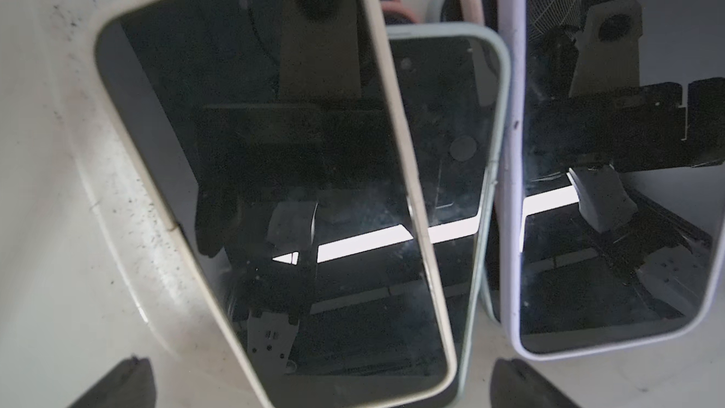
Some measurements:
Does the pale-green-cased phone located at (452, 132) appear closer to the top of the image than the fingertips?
yes

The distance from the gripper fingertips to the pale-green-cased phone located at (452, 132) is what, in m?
approximately 0.071 meters

